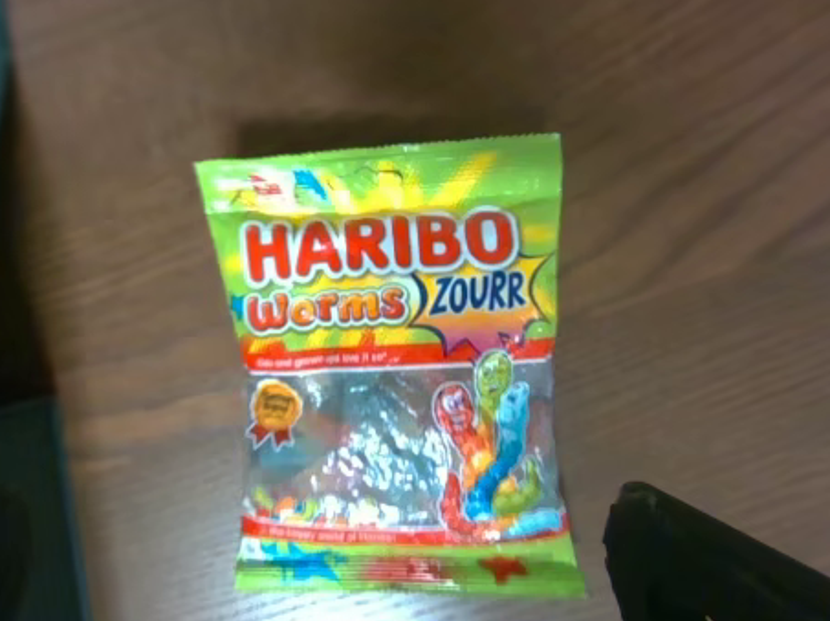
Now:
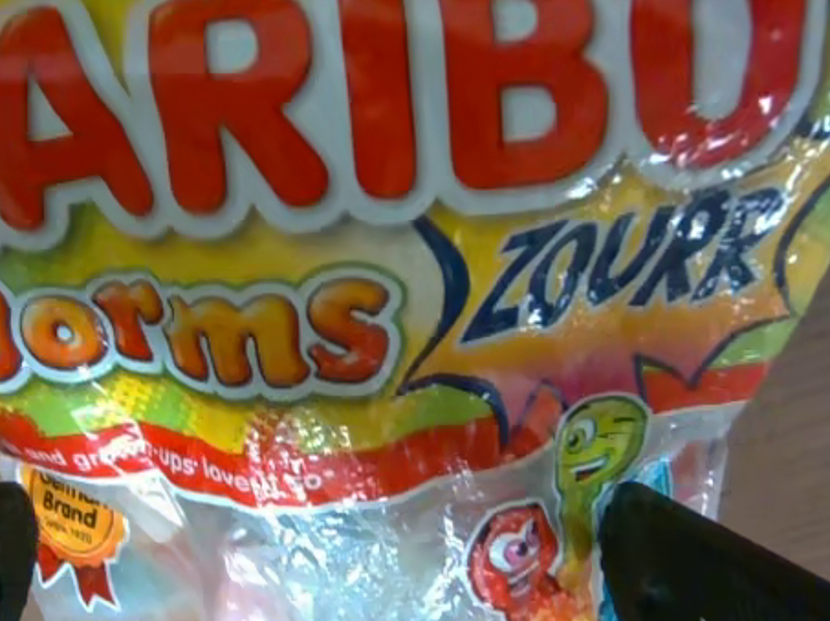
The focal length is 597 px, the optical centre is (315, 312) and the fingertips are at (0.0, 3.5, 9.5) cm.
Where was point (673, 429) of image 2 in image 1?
[523, 372]
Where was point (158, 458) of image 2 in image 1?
[325, 360]
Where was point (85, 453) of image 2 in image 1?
[299, 359]
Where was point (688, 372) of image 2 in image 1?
[517, 340]
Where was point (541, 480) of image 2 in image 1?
[466, 379]
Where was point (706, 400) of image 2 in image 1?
[530, 356]
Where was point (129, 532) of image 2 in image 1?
[302, 409]
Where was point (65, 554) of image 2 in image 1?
[270, 428]
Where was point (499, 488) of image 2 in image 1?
[445, 374]
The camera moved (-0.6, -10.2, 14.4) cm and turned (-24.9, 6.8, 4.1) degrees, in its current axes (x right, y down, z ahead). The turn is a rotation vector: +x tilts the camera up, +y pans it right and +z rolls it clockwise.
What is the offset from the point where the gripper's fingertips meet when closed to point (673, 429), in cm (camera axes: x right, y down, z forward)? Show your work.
Same point in image 1: (523, 372)
Lens distortion: small
Without the rotation = (523, 372) rotated by (24.9, -6.8, -4.1) degrees = (449, 94)
Disparity in y = 94 - 429 = -335 px
Pixels from centre = 94 - 312 = -218 px
Depth = (focal length * move down - pixels from centre * move ahead) / disparity = (597 * (-10.2) - (-218) * 14.4) / (-335) = (-6089.4 - (-3139.2)) / (-335) = -2950.2 / (-335) = 8.8 cm
Right of the camera = (x - centre x) * depth / focal length = (673 - 315) * 8.8 / 597 = 5.3 cm
Down from the camera = (y - centre y) * depth / focal length = (429 - 312) * 8.8 / 597 = 1.7 cm
From the fingertips = (right, down, depth) - fingertips = (5.3, 1.7, 8.8) - (0.0, 3.5, 9.5) = (5.3, -1.8, -0.7) cm
Between the fingers? no
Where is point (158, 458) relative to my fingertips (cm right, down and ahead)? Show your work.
Same point in image 1: (325, 360)
Lens distortion: small
Without the rotation = (325, 360) rotated by (24.9, -6.8, -4.1) degrees = (245, 92)
Disparity in y = 92 - 458 = -366 px
Pixels from centre = 92 - 312 = -220 px
Depth = (focal length * move down - pixels from centre * move ahead) / disparity = (597 * (-10.2) - (-220) * 14.4) / (-366) = (-6089.4 - (-3168)) / (-366) = -2921.4 / (-366) = 8.0 cm
Right of the camera = (x - centre x) * depth / focal length = (158 - 315) * 8.0 / 597 = -2.1 cm
Down from the camera = (y - centre y) * depth / focal length = (458 - 312) * 8.0 / 597 = 2.0 cm
From the fingertips = (right, down, depth) - fingertips = (-2.1, 2.0, 8.0) - (0.0, 3.5, 9.5) = (-2.1, -1.5, -1.5) cm
Between the fingers? no
